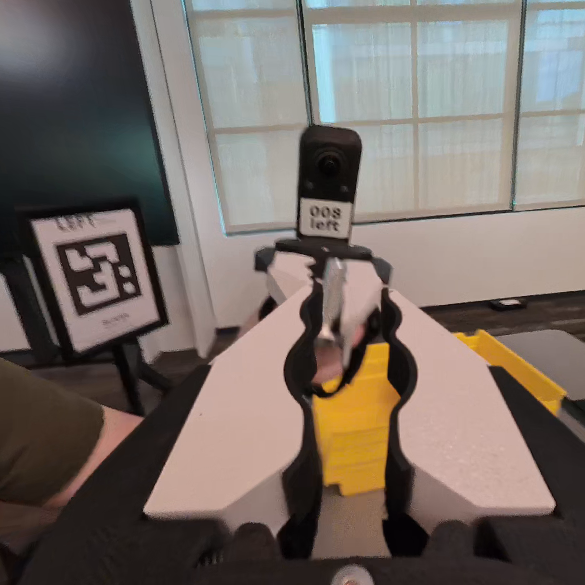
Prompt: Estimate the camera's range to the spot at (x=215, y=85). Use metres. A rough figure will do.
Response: It's roughly 2.84 m from the lens.

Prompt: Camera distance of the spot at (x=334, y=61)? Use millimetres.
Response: Roughly 2757 mm from the viewpoint.

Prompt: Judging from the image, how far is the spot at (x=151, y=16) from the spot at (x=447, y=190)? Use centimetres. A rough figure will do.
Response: I'd say 221 cm.

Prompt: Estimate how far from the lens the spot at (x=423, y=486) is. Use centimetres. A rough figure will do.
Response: Roughly 6 cm.

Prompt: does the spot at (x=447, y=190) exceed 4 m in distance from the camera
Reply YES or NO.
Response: NO

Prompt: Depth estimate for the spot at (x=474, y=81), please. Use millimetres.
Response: Depth: 2720 mm.

